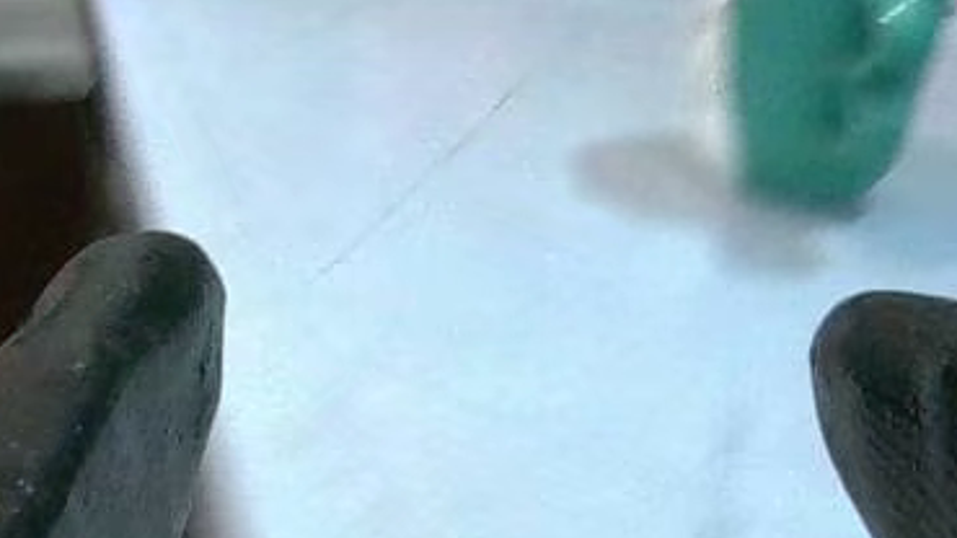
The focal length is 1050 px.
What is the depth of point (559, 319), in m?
0.280
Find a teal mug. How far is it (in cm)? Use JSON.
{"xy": [839, 11], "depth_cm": 31.4}
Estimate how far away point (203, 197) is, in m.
0.320
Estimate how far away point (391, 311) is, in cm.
27.3
